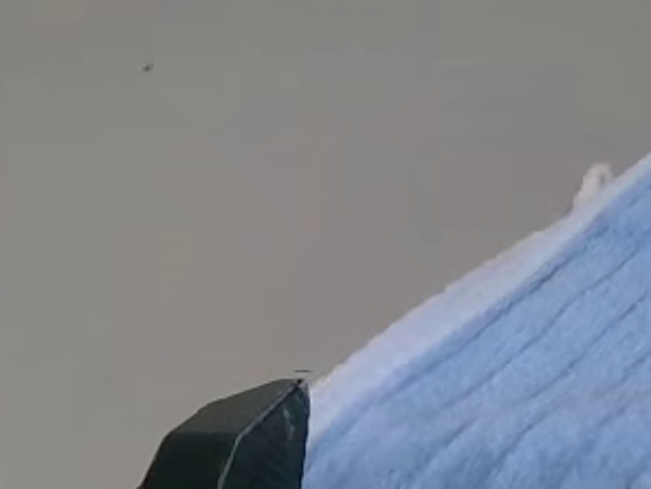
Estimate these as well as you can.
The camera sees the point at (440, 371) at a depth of 16.2 centimetres.
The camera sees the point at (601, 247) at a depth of 20.1 centimetres.
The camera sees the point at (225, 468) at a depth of 7.3 centimetres.
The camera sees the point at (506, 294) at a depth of 18.9 centimetres.
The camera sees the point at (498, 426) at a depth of 14.0 centimetres.
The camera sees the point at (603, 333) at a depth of 17.0 centimetres.
